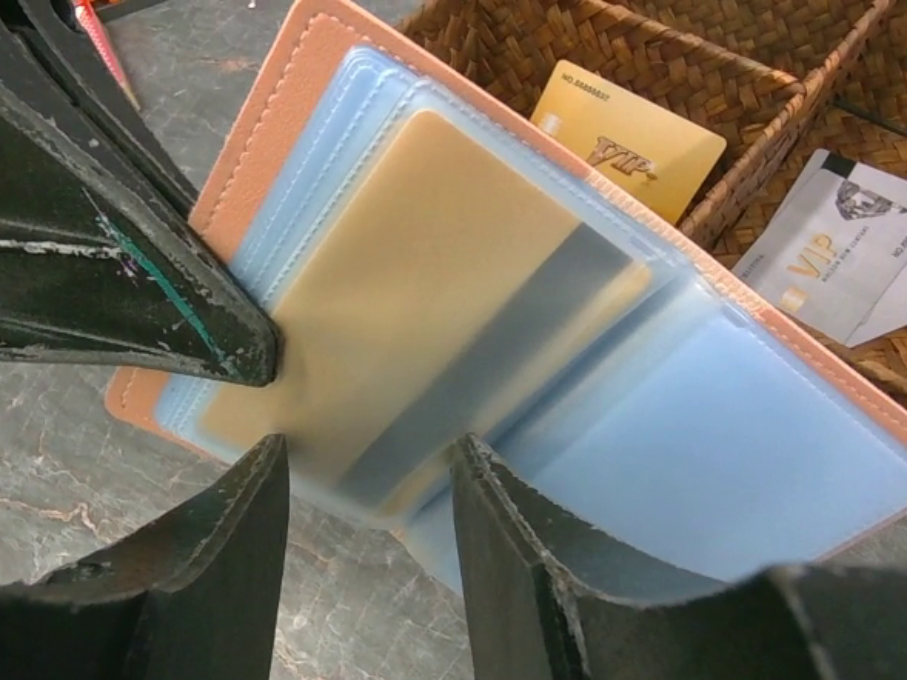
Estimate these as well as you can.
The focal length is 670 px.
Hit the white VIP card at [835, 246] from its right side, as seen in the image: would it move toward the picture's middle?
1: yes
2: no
1: yes
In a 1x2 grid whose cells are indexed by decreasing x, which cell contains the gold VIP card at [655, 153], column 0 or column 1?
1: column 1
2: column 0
2: column 0
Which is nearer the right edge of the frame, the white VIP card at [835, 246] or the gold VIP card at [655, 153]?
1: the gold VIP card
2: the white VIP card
2: the white VIP card
